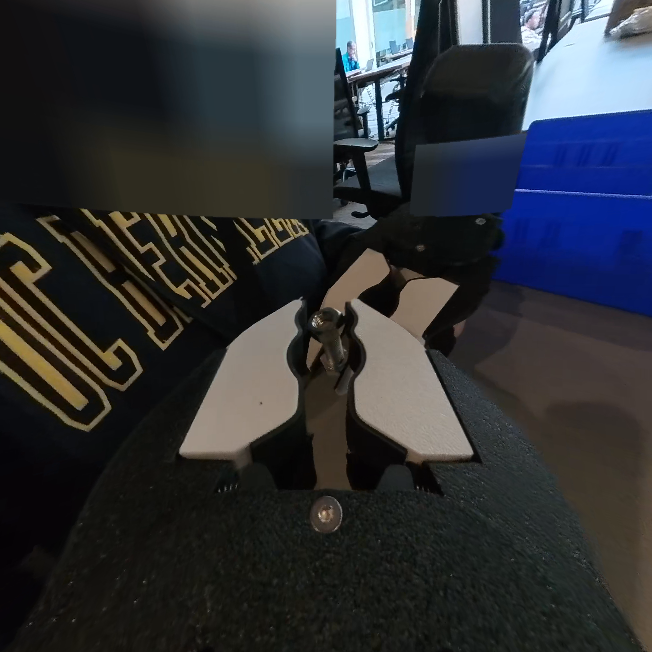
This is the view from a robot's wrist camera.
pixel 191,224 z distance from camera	191 millimetres
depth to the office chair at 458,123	131 millimetres
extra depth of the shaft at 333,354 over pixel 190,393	71 millimetres
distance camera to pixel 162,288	170 millimetres
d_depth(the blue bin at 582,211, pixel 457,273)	42 millimetres
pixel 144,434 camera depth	66 millimetres
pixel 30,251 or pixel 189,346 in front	pixel 30,251
